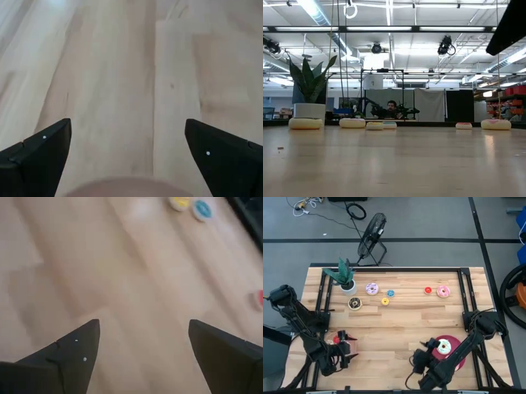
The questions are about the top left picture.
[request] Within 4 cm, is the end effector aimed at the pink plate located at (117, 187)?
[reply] no
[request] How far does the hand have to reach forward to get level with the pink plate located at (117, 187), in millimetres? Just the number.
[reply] 30
